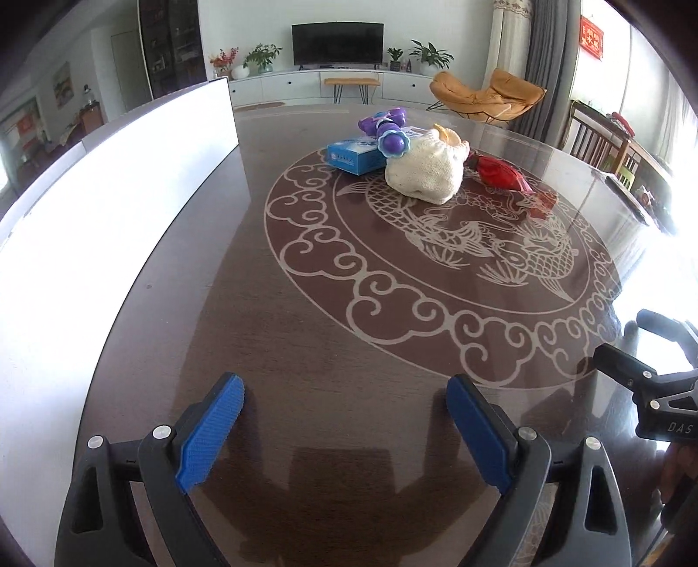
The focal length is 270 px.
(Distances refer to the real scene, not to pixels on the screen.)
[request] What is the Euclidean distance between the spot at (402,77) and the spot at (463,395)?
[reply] About 287.6 cm.
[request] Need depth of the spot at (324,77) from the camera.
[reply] It's about 192.0 cm away.
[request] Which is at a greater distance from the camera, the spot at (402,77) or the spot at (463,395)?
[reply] The spot at (402,77) is further away.
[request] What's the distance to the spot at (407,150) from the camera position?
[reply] It's roughly 18.5 cm from the lens.
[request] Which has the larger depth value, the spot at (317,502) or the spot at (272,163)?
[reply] The spot at (272,163) is deeper.
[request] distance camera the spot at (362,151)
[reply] That's 20.7 cm.
